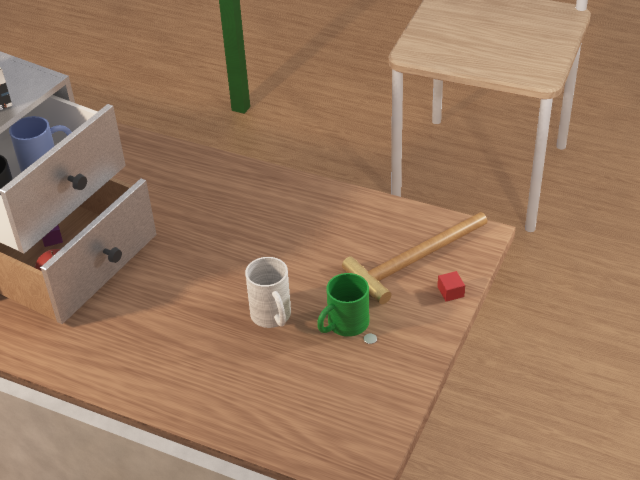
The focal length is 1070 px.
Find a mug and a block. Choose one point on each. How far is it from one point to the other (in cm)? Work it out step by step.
Mug: at (268, 298), depth ≈ 176.7 cm
Block: at (451, 286), depth ≈ 182.9 cm
Gap across the image ≈ 31.1 cm
Depth gap = 182.9 - 176.7 = 6.2 cm
Distance = √(gap across the image² + depth gap²) = √(31.1² + 6.2²) = 31.7 cm
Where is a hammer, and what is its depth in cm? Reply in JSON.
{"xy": [410, 256], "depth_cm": 189.7}
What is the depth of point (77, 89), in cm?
344.2
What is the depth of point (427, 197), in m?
2.985
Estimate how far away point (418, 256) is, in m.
1.905
